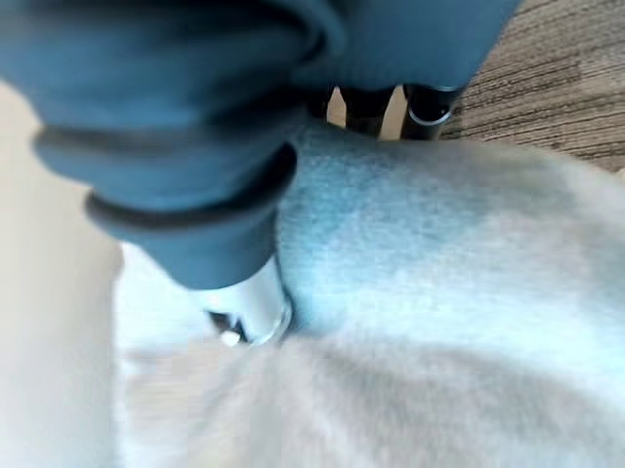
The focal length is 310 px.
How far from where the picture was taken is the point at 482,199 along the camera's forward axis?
8.4 centimetres

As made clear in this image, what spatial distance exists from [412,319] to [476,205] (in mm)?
35

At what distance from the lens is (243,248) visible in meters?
0.06

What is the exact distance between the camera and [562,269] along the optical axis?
0.08 meters

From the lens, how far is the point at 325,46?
0.06 metres

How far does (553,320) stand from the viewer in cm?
8.0

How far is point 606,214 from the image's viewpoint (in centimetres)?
8.5

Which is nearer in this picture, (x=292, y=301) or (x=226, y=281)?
(x=226, y=281)

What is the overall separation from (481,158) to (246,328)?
0.08 meters

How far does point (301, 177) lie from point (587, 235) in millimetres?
76

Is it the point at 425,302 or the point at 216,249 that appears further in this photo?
the point at 425,302

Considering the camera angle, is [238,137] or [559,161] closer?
[238,137]

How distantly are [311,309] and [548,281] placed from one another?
0.06m

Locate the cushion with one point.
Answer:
(440,292)

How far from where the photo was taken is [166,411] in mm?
97

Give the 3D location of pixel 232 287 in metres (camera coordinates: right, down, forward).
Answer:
(-0.015, 0.009, 0.071)

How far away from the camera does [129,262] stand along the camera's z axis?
92 mm

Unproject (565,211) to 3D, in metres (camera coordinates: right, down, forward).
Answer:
(0.074, -0.010, 0.086)
